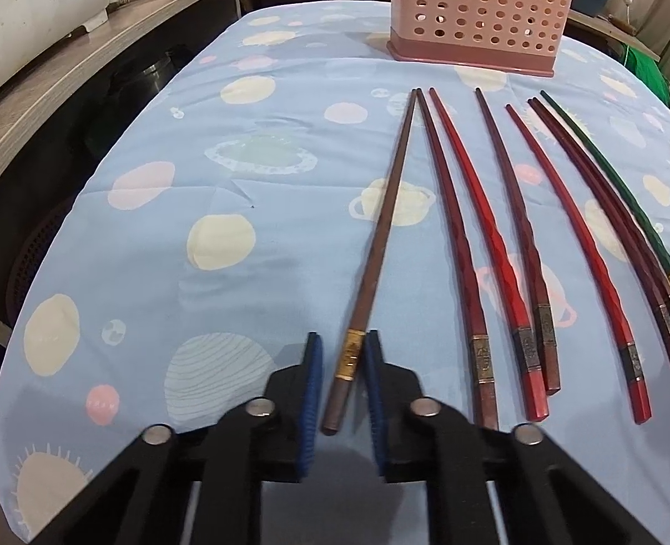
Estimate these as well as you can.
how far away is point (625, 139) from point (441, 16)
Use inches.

Around 8.0in.

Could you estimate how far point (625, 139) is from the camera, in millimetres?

Around 208mm.

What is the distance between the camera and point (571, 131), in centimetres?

Around 21.0cm.

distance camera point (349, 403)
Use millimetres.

Around 118mm.

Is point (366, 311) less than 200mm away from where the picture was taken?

Yes.

